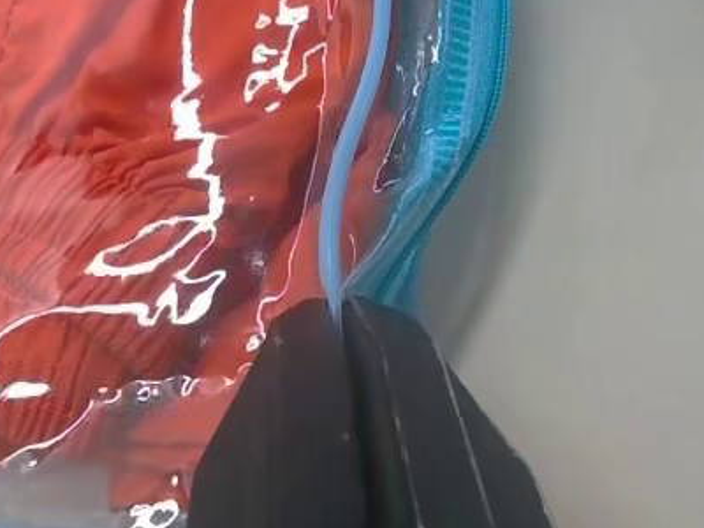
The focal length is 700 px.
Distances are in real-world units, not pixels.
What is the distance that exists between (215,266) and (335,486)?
0.06m

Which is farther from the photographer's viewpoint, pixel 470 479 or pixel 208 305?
pixel 208 305

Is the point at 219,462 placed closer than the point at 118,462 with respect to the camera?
Yes

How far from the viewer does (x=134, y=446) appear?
0.381 feet

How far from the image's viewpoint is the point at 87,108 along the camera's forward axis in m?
0.13

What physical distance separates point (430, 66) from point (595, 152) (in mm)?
41

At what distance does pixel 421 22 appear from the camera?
117mm

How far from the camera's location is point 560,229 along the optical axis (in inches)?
5.22

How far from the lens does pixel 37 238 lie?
12.4 centimetres

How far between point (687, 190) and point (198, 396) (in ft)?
0.31

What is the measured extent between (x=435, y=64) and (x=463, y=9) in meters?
0.01

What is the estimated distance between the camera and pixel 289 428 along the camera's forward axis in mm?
65

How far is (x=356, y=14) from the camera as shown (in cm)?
11.9

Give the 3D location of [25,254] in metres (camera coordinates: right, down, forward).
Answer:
(-0.061, -0.002, 0.124)

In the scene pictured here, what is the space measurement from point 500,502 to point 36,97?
118 mm

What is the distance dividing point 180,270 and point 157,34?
5.0cm

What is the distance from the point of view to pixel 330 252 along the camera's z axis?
9.8cm

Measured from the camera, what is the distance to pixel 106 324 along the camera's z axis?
116 millimetres

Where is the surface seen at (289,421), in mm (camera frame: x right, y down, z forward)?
(-6, 15, 65)

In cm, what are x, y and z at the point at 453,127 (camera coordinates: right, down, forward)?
(1.6, -2.2, 11.2)

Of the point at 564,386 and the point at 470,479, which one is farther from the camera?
the point at 564,386
